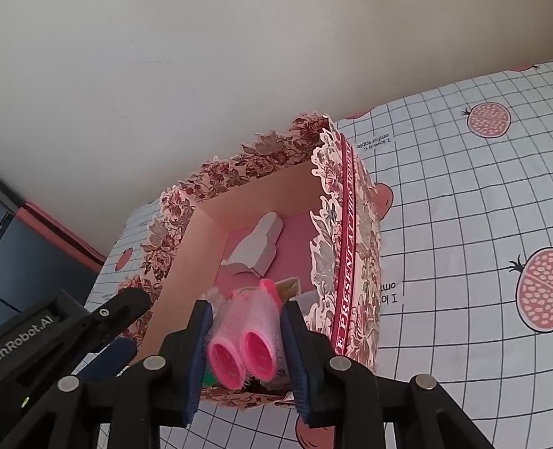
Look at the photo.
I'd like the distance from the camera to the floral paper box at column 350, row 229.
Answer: ~0.198 m
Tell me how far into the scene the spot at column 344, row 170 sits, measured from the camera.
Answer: ~0.226 m
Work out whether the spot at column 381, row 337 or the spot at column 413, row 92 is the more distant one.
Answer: The spot at column 413, row 92
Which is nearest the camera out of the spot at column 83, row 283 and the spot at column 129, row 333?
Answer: The spot at column 129, row 333
